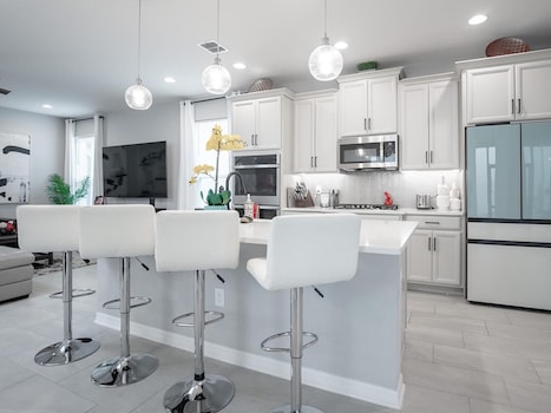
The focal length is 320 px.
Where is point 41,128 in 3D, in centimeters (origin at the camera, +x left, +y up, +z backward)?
(502, 172, -734)

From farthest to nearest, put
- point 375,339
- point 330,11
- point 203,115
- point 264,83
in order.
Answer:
point 203,115, point 264,83, point 330,11, point 375,339

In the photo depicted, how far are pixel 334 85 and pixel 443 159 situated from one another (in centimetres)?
188

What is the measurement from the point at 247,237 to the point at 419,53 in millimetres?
3392

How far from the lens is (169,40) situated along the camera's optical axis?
12.1ft

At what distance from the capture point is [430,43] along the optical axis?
350 cm

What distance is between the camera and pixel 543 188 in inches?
115

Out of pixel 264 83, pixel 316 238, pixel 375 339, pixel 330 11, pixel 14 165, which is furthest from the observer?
pixel 14 165

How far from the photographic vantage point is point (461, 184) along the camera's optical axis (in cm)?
386

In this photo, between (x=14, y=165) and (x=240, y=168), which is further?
(x=14, y=165)

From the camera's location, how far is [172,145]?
247 inches

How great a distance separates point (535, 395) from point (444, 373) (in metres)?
0.47

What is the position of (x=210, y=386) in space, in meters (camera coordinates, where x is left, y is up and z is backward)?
(0.37, -1.04, -1.96)

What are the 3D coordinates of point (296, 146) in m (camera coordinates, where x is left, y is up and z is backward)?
(-0.32, 0.87, -4.66)

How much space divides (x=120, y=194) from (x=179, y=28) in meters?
4.29

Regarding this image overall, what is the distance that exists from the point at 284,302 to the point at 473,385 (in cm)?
123

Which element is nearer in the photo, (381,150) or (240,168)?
(381,150)

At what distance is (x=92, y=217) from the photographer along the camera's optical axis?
6.56ft

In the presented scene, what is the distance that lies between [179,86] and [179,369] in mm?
4412

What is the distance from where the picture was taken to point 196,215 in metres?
1.68

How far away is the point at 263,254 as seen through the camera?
2.14 metres

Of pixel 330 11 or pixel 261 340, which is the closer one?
pixel 261 340

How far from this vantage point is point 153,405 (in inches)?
73.3
